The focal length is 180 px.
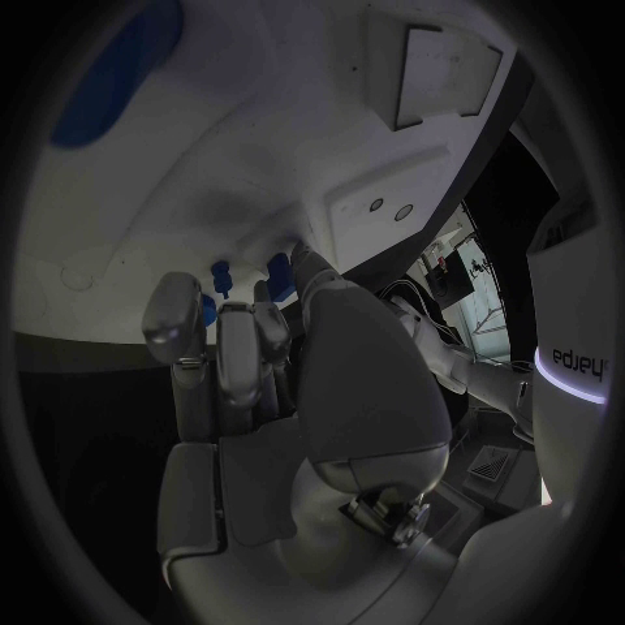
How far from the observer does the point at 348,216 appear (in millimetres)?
128

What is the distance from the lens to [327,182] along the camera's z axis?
97mm

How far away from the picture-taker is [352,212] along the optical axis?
0.12 m

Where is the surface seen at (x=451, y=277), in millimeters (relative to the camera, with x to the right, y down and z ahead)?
(1305, -247, 1274)

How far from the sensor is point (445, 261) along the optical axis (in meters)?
1.28

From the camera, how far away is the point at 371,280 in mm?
383

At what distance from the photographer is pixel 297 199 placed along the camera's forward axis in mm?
101

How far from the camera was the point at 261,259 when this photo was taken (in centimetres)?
12.8

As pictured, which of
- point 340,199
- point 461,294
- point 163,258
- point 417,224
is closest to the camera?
point 163,258

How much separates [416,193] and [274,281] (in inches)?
5.72

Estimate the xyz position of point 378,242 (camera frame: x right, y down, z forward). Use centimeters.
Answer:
(8.7, -6.8, 20.1)

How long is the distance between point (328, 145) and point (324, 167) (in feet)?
0.04

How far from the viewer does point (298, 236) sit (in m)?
0.12

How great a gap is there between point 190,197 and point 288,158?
0.05m

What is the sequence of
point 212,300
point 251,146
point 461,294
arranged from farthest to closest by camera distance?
point 461,294 → point 212,300 → point 251,146

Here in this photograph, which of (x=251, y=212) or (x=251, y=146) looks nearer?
(x=251, y=146)

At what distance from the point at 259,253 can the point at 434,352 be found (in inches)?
19.42

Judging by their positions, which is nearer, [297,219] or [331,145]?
[331,145]

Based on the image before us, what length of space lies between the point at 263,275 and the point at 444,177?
19.7 cm

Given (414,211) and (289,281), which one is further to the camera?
(414,211)

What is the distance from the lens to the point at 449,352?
0.41 metres

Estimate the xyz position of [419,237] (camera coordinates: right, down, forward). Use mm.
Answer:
(209, -111, 277)

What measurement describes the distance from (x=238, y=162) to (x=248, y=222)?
3.6 cm
